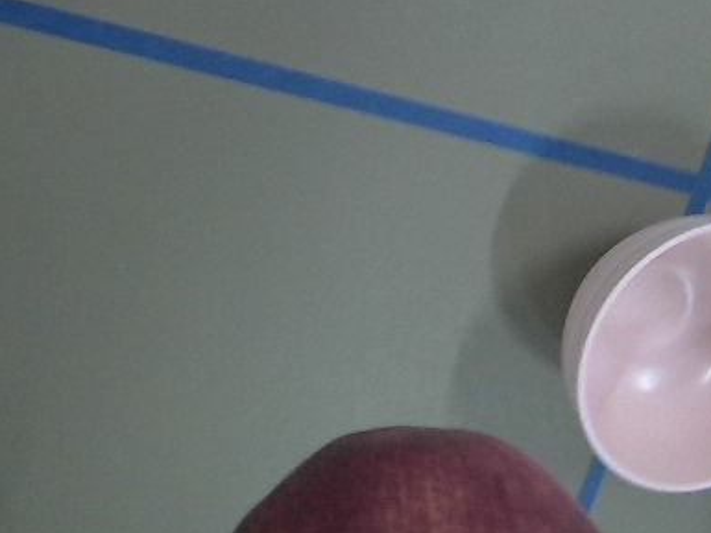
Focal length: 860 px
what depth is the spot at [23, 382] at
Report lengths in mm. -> 361mm.
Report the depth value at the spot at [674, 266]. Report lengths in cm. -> 40cm.
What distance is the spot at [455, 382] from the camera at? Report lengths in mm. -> 407mm.
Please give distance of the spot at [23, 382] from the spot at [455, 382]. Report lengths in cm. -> 19cm.
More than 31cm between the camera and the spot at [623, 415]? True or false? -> True.
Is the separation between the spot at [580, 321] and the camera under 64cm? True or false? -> True.
